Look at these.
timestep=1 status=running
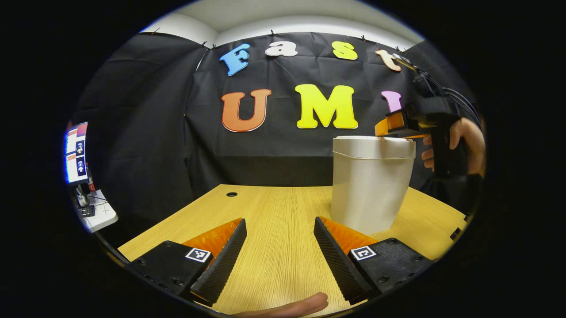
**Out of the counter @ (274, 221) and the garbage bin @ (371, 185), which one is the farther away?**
the counter

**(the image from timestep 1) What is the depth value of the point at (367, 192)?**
24.9 centimeters

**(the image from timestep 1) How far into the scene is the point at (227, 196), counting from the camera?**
59.0 centimeters

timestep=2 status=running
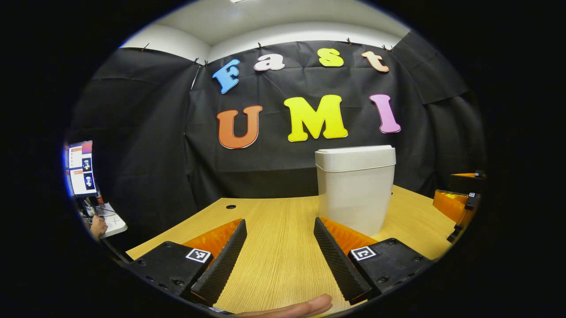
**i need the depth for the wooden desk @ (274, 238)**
36.7 centimeters

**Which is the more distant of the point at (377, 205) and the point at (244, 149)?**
the point at (244, 149)

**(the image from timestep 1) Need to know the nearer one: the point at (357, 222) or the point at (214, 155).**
the point at (357, 222)

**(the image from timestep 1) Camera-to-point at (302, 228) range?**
35.4 centimeters

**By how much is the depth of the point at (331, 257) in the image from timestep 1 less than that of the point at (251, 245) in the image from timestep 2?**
24.8 centimeters

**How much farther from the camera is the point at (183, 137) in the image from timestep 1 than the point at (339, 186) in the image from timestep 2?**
44.1 centimeters

